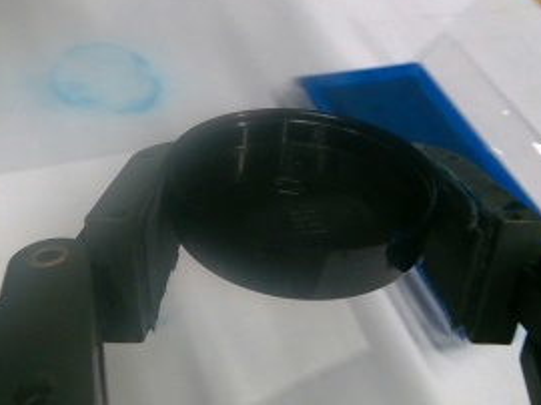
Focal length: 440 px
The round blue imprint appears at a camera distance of 202 mm.
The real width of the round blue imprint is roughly 48 mm.
